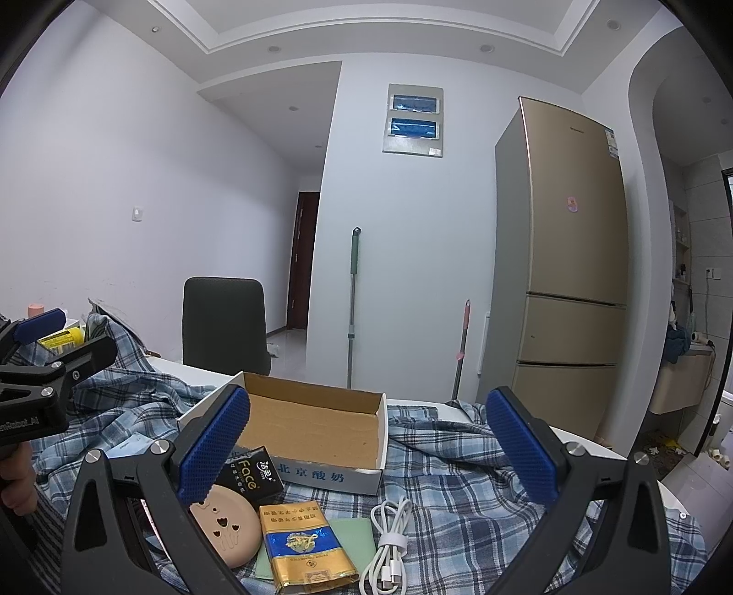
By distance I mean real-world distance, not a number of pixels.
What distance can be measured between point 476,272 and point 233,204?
242.8 cm

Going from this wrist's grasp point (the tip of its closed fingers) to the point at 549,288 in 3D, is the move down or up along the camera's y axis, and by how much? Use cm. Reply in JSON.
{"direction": "up", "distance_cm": 10.0}

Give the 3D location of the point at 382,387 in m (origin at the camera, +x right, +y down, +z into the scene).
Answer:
(0.094, 0.443, 1.482)

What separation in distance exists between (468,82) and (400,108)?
51.1cm

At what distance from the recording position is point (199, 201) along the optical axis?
2.019 m

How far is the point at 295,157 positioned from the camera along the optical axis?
339.0 cm

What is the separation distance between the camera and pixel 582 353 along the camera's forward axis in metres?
0.844

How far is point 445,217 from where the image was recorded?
4.482ft

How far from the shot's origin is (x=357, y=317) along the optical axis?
57.93 inches

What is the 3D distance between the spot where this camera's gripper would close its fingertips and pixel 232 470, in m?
0.181

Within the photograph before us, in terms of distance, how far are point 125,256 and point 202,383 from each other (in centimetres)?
161.1

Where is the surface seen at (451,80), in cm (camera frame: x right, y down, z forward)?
(53.8, -139.2, 126.5)

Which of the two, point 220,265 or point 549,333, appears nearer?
point 549,333

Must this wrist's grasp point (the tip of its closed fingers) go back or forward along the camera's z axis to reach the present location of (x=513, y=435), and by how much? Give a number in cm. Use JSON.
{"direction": "back", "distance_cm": 4.7}

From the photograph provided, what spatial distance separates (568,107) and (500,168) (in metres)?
0.936

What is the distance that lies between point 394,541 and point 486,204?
4.926ft

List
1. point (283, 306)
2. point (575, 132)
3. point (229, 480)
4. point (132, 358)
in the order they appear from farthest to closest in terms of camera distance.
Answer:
point (283, 306) → point (575, 132) → point (132, 358) → point (229, 480)

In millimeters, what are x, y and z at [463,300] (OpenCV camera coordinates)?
(505, -29, 1387)

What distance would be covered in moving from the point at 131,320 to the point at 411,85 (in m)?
2.383

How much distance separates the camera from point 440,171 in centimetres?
134.6

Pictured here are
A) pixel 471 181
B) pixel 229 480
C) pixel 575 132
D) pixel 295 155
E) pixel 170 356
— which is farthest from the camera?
pixel 295 155

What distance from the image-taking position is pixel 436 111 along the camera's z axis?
1302 millimetres

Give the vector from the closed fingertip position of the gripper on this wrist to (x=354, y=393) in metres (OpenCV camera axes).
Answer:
(-0.017, 0.101, 0.295)

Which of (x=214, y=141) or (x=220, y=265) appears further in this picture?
(x=220, y=265)

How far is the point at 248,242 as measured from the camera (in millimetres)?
2991

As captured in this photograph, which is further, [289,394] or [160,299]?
[160,299]

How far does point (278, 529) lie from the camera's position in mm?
160
